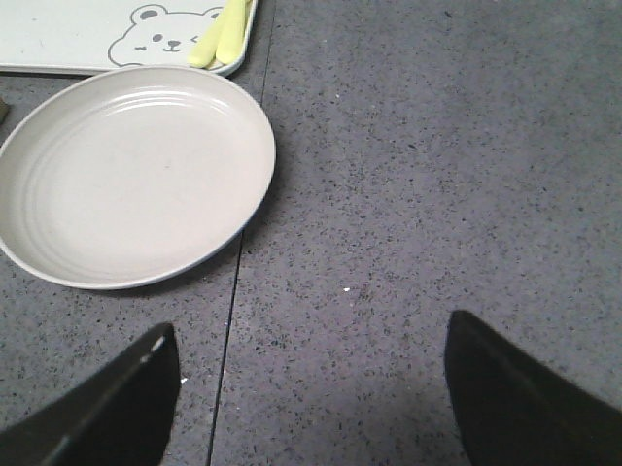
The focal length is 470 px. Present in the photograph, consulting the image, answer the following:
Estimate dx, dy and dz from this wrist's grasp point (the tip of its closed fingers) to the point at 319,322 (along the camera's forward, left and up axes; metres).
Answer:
(0.169, -0.002, -0.028)

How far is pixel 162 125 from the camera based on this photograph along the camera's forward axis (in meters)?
0.382

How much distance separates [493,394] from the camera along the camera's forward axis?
9.0cm

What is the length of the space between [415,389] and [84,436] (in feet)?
0.722

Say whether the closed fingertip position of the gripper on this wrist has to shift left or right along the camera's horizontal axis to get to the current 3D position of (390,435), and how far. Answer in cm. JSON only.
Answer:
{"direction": "right", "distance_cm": 3.9}

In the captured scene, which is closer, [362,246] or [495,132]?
[362,246]

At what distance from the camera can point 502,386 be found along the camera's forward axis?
0.282ft

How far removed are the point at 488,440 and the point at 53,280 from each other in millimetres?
265

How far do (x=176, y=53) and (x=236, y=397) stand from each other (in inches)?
12.24

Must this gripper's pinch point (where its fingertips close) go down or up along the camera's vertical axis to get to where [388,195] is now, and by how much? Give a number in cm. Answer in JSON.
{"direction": "up", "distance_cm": 5.1}

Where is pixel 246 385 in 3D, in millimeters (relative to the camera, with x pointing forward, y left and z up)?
(268, 38, -91)

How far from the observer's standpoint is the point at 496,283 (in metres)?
0.295

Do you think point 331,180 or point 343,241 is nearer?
point 343,241

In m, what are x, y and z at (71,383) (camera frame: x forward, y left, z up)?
(0.274, 0.138, -0.092)

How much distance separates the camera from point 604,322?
0.278 m

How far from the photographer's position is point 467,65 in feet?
1.342

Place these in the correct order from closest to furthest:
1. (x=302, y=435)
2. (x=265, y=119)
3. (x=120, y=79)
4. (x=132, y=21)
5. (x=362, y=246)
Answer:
(x=302, y=435)
(x=362, y=246)
(x=265, y=119)
(x=120, y=79)
(x=132, y=21)

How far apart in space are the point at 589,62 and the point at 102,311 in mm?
423

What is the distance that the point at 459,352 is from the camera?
0.106 metres

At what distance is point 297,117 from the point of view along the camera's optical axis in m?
0.384

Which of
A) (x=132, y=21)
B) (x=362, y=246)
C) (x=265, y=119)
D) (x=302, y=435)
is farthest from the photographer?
(x=132, y=21)

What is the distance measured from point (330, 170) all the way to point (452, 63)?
0.156 metres

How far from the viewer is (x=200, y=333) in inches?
11.29

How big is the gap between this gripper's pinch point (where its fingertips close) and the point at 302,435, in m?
0.157

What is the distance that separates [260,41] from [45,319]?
0.294 metres

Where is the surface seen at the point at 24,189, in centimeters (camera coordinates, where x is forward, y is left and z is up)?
(34.4, 20.7, 2.4)

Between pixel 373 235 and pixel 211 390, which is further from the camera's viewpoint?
pixel 373 235
